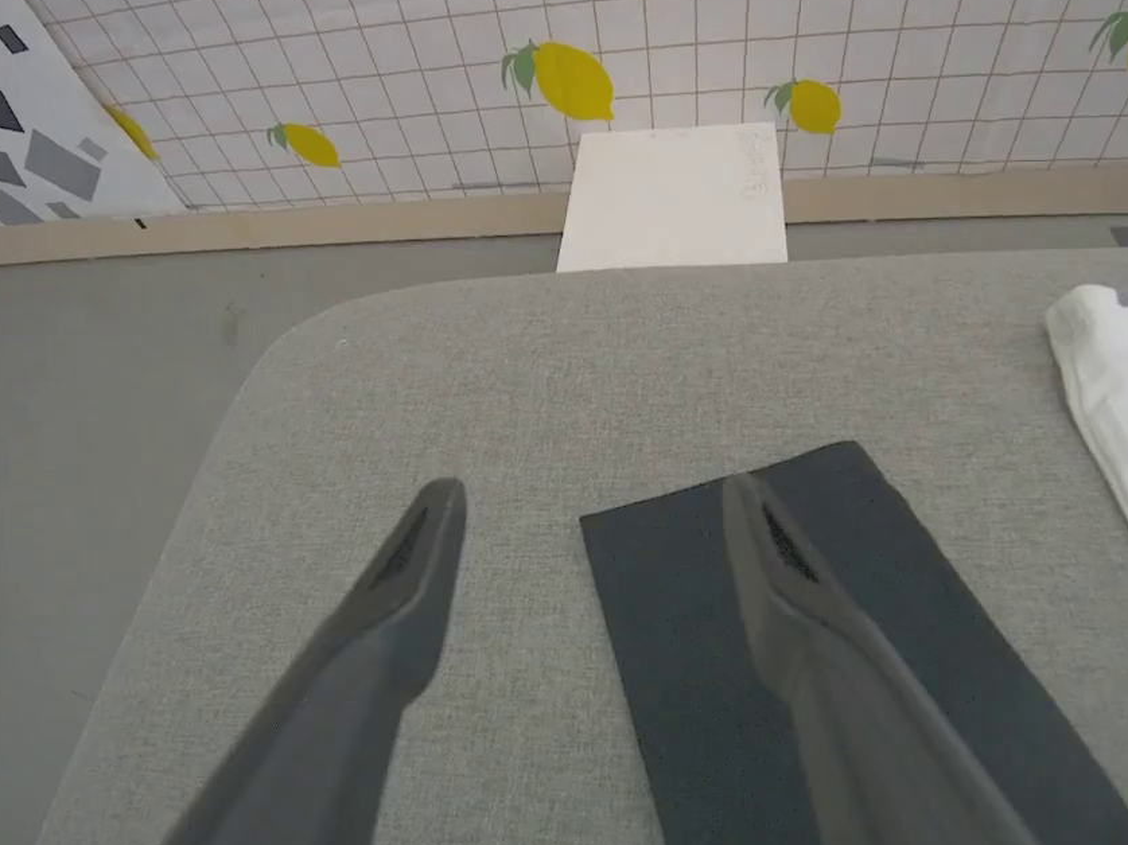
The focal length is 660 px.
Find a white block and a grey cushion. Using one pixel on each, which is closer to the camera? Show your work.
White block: pixel (676, 187), depth ~ 70.2 cm
Grey cushion: pixel (580, 389), depth ~ 30.1 cm
Comparison: 30.1 < 70.2
Closer to the camera: grey cushion
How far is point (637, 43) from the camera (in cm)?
68.4
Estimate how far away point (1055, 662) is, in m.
0.199
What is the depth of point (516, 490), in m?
0.275
